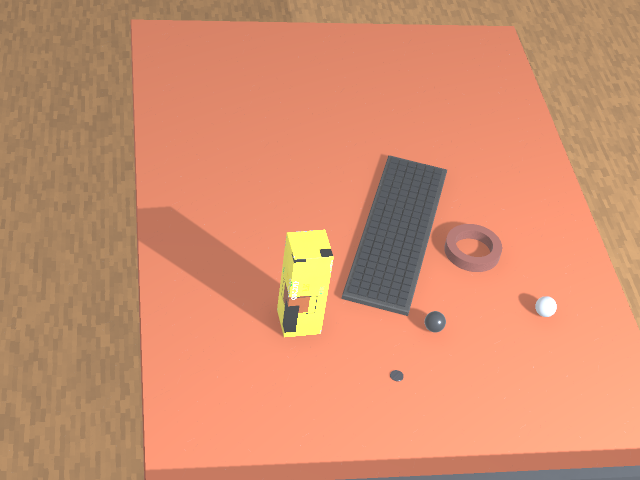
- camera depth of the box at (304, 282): 2.11 m
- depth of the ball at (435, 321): 2.23 m
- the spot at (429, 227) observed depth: 2.44 m
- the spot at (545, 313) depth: 2.29 m
